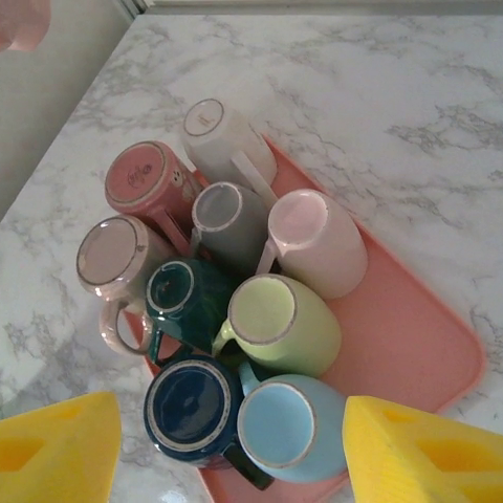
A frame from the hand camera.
[request] If the pink tray at column 410, row 353 were nudged toward the picture's centre line, which way would it travel, right or left? Answer in JSON.
[reply] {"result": "left"}
[request] Suppose the light blue mug at column 290, row 414 is rotated so it points at the pink mug at column 149, row 186. Does it then point left or right in the camera's view? Answer in JSON.
[reply] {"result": "left"}
[request] Would the left-right distance between the light blue mug at column 290, row 414 and the pink mug at column 149, row 186 start shrinking if the light blue mug at column 290, row 414 rolled toward the right of the picture? Answer in JSON.
[reply] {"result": "no"}
